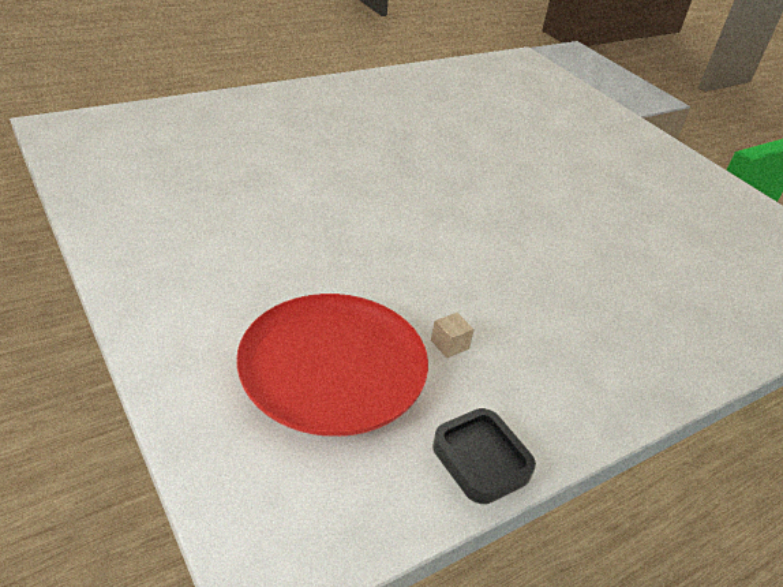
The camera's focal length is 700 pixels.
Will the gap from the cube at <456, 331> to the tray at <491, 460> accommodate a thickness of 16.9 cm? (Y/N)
N
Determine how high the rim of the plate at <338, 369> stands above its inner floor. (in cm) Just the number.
1.6
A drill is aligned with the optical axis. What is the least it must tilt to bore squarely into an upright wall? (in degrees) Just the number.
40
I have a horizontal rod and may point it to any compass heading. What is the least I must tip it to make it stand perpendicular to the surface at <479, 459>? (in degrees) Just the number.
90
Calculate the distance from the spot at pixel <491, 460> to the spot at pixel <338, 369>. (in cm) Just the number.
16.7
